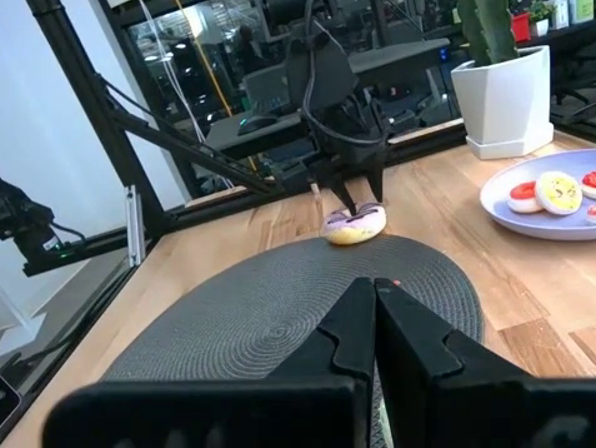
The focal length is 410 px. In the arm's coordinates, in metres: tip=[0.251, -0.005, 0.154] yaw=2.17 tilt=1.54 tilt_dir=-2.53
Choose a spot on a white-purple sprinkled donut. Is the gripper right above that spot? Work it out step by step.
White-purple sprinkled donut: pixel (349, 229)
Where the gripper would land: below the picture
Offset right in the picture ≈ -0.039 m
Offset up in the picture ≈ 0.358 m
Picture right, in the arm's axes = (cos(yaw), sin(yaw)) = (cos(2.17), sin(2.17)) = (-0.564, 0.826)
Picture up, in the arm's axes = (-sin(yaw), cos(yaw)) = (-0.826, -0.564)
Move = offset right · picture right + offset up · picture up = -0.039 · (-0.564, 0.826) + 0.358 · (-0.826, -0.564) = (-0.274, -0.234) m
Goal = tip + move = (0.251, -0.005) + (-0.274, -0.234) = (-0.023, -0.239) m
Length of the move = √((-0.274)² + (-0.234)²) = 0.360 m
Lined up (within 0.02 m)? 0.360 ≥ 0.02, so no
